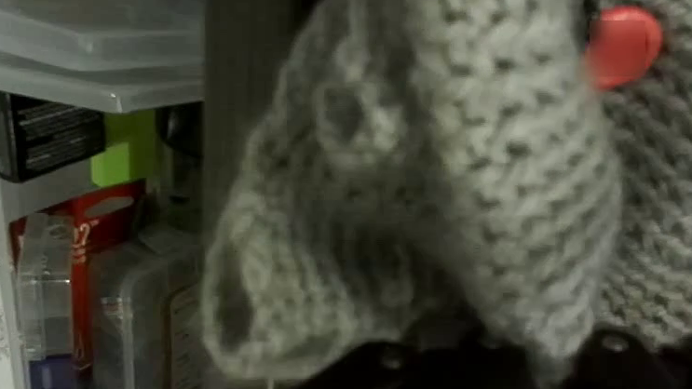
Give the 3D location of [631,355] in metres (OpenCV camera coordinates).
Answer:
(0.051, 0.029, 0.118)

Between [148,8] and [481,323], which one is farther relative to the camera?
[148,8]

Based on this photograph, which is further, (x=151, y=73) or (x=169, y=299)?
(x=169, y=299)

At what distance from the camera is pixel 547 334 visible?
0.379 ft

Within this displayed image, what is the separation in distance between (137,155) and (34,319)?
12.0cm

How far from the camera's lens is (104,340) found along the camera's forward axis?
0.398 m

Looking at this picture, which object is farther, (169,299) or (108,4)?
(169,299)

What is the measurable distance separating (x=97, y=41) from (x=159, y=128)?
0.153 meters

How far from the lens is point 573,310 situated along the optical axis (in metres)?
0.116

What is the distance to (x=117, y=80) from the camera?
0.903 ft

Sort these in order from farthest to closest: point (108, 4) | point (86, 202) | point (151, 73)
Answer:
1. point (86, 202)
2. point (108, 4)
3. point (151, 73)

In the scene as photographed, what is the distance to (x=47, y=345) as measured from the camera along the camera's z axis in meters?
0.348

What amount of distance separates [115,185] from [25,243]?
89 mm

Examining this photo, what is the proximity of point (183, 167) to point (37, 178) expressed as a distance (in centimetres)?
9.4

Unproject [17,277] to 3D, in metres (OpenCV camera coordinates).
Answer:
(-0.154, 0.040, 0.331)

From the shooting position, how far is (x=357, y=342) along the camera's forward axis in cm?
14.5

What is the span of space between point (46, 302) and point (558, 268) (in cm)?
29.3

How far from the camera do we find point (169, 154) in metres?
0.429

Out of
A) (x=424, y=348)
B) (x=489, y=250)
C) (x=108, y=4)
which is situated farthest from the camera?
(x=108, y=4)

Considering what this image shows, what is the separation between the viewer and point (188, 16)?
0.323 metres

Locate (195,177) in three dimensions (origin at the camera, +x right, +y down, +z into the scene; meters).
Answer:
(-0.095, -0.010, 0.444)

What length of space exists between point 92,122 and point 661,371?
337mm

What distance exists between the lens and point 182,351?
438mm
